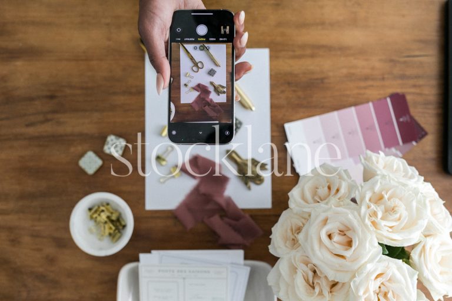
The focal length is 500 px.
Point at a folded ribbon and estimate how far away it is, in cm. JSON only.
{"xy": [215, 205], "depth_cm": 69.4}
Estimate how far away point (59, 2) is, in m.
0.698
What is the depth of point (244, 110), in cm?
70.1
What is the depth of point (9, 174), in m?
0.699
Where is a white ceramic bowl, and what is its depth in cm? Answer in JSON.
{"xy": [86, 223], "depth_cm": 67.2}
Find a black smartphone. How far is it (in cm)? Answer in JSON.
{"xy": [202, 76], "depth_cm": 63.6}
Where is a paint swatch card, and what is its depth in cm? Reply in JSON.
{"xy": [352, 134], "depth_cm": 70.3}
